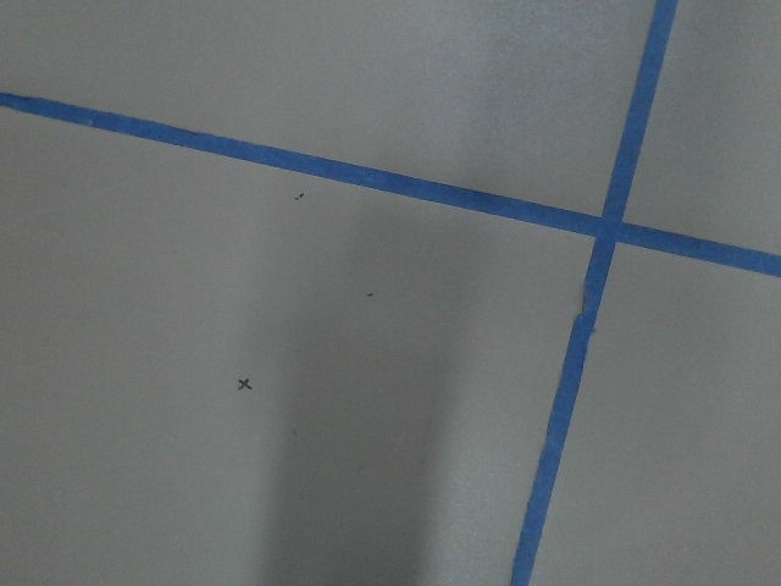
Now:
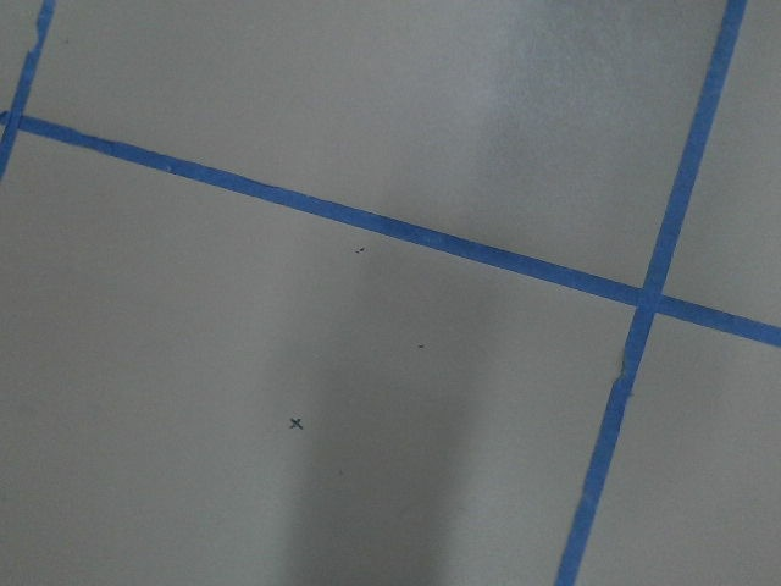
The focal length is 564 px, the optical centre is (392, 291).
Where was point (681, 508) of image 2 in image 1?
[651, 446]
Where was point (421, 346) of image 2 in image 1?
[371, 294]
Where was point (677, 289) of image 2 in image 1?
[639, 216]
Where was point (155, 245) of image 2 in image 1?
[83, 206]
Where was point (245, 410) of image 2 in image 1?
[192, 374]
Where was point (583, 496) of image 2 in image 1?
[549, 440]
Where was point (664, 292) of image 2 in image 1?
[625, 219]
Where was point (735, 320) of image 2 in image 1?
[701, 245]
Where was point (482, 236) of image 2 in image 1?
[428, 172]
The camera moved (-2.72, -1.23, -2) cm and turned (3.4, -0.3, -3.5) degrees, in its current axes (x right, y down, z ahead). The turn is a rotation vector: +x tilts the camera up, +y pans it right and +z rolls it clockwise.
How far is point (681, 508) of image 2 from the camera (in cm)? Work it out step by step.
In image 1: (651, 446)
Lens distortion: small
Corrected for the turn = (651, 446) rotated by (-3.4, 0.3, 3.5) degrees = (648, 499)
Shift in x = 648 - 681 = -33 px
Pixels from centre = 648 - 392 = 256 px
Depth = (focal length * move right - pixels from centre * move ahead) / shift = (564 * (-2.72) - 256 * (-2)) / (-33) = (-1534.08 - (-512)) / (-33) = -1022.08 / (-33) = 31.0 cm
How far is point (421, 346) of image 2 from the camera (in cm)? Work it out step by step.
In image 1: (371, 294)
Lens distortion: small
Corrected for the turn = (371, 294) rotated by (-3.4, 0.3, 3.5) degrees = (373, 326)
Shift in x = 373 - 421 = -48 px
Pixels from centre = 373 - 392 = -19 px
Depth = (focal length * move right - pixels from centre * move ahead) / shift = (564 * (-2.72) - (-19) * (-2)) / (-48) = (-1534.08 - 38) / (-48) = -1572.08 / (-48) = 32.8 cm
